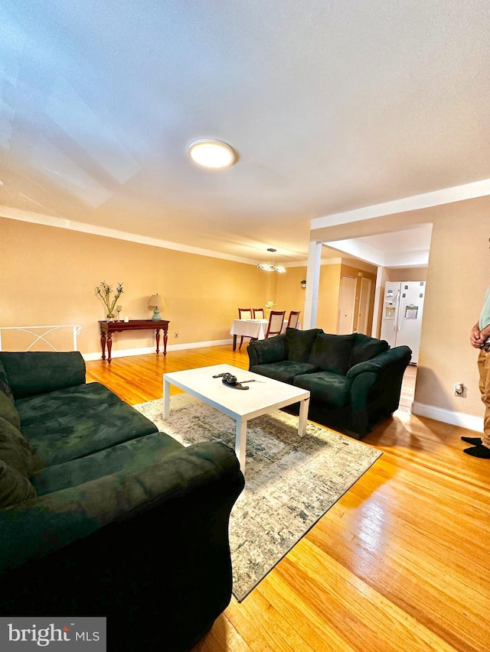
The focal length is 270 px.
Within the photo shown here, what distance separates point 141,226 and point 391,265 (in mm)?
5515

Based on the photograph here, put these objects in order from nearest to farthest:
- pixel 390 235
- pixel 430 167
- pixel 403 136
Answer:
pixel 403 136 < pixel 430 167 < pixel 390 235

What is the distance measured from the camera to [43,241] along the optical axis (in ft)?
14.3

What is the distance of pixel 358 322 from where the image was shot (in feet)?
25.5

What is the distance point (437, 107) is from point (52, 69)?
2262 mm

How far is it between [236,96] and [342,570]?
2592 millimetres

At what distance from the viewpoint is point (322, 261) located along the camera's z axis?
7031 mm

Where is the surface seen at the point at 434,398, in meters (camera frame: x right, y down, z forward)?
(2.02, 0.78, 2.88)

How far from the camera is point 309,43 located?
1.29m

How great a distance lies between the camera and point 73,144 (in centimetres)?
220

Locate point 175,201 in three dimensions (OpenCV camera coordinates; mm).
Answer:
(-868, -1564, 3393)

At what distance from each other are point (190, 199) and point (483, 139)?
2749 millimetres

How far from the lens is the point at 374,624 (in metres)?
1.04

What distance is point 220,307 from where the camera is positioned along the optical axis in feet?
23.2

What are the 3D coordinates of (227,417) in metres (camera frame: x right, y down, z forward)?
(-0.18, 0.93, 2.73)

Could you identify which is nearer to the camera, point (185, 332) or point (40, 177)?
point (40, 177)

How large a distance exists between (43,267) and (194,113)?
3944 mm

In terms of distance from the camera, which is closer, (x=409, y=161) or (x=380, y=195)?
(x=409, y=161)

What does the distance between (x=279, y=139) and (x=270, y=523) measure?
8.34ft

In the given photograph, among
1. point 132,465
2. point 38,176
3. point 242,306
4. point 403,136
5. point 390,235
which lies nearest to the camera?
point 132,465

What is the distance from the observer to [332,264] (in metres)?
6.89

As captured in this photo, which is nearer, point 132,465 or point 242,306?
point 132,465

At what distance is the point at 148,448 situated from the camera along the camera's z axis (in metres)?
1.37
